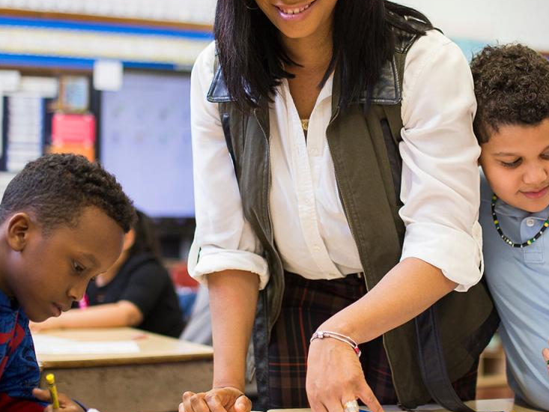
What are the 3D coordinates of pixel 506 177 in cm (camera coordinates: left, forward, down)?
(-42, 163, -5)

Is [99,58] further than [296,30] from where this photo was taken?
Yes

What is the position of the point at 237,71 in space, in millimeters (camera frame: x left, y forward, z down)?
(64, 1609, -236)

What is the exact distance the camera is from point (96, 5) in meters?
4.85

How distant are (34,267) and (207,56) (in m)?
0.51

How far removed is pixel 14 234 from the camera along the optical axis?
4.90ft

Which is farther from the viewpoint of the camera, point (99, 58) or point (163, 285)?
point (99, 58)

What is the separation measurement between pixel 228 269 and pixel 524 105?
60 cm

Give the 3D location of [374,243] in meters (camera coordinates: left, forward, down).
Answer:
(-0.17, 1.57, 0.07)

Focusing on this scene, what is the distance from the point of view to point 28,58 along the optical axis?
4780 mm

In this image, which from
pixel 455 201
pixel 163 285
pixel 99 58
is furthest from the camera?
pixel 99 58

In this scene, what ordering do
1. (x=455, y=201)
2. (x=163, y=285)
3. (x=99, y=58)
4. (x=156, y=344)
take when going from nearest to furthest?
1. (x=455, y=201)
2. (x=156, y=344)
3. (x=163, y=285)
4. (x=99, y=58)

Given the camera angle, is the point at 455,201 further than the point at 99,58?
No

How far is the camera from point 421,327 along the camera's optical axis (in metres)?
1.63

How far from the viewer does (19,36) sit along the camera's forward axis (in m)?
4.75

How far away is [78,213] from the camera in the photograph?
1.53 metres

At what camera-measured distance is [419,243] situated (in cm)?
147

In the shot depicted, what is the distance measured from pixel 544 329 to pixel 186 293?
322 cm

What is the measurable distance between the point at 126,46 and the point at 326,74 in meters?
3.45

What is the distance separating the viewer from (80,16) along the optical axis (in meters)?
4.82

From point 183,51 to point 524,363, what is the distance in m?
3.64

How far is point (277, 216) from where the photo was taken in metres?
1.66

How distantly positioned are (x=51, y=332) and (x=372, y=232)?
7.12 ft
